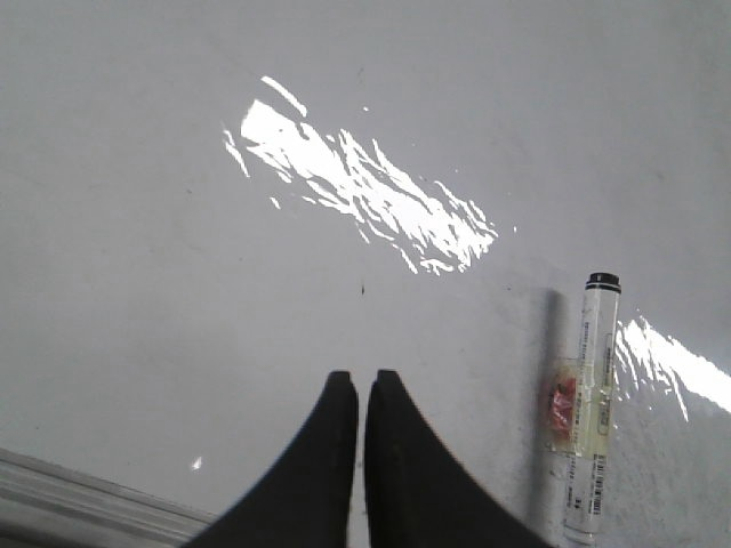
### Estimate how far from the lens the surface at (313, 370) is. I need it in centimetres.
Approx. 21.4cm

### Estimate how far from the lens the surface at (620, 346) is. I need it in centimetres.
Approx. 30.4cm

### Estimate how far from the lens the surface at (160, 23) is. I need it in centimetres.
Approx. 20.4cm

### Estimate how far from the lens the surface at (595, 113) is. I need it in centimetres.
Approx. 31.9cm

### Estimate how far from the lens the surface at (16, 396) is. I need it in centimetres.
Approx. 16.7cm

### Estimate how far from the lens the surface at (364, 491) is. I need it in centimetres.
Approx. 10.9cm

